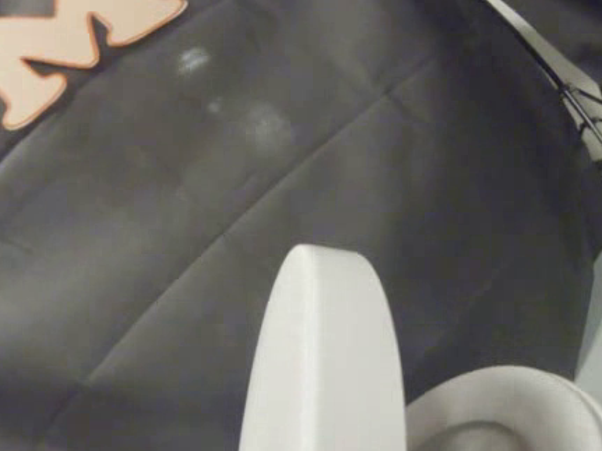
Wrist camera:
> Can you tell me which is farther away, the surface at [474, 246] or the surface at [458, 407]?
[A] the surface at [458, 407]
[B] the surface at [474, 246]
[B]
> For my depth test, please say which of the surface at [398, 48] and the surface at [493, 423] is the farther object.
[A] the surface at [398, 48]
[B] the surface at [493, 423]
[A]
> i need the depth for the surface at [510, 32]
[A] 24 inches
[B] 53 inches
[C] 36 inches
[C]
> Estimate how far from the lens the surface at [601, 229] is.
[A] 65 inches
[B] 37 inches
[B]
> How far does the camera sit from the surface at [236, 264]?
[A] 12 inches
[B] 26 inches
[B]
